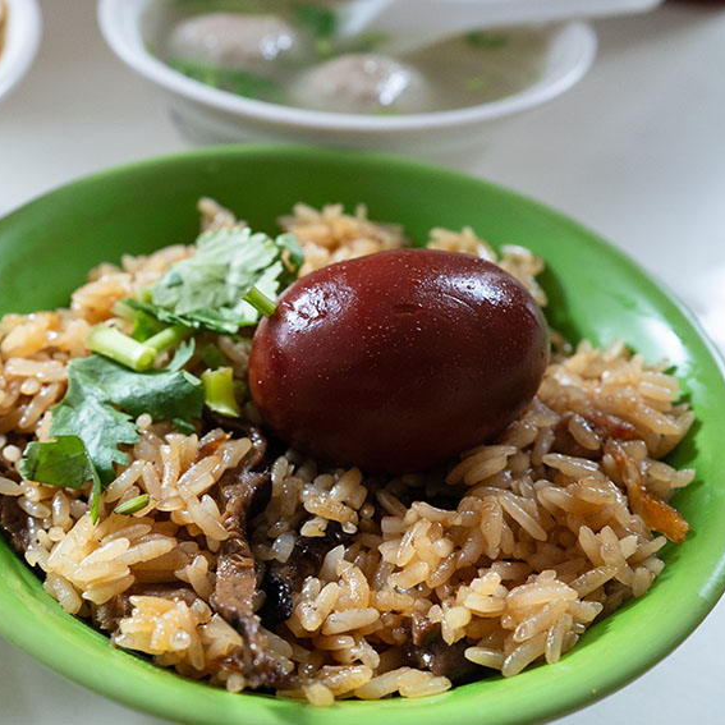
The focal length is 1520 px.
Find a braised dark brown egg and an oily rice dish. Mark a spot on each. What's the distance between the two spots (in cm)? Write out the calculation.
Braised dark brown egg: pixel (398, 359), depth ≈ 25.8 cm
Oily rice dish: pixel (301, 519), depth ≈ 26.5 cm
Difference across the image ≈ 3.2 cm
Depth difference = 26.5 − 25.8 = 0.7 cm
Straight-line distance = √(difference across the image² + depth difference²) = √(3.2² + 0.7²) = 3.3 cm
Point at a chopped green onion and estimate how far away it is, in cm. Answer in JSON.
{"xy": [120, 348], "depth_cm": 27.9}
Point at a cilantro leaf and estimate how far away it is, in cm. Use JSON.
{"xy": [223, 280], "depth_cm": 29.0}
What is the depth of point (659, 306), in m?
0.301
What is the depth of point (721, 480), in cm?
26.6
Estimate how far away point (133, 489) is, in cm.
26.1
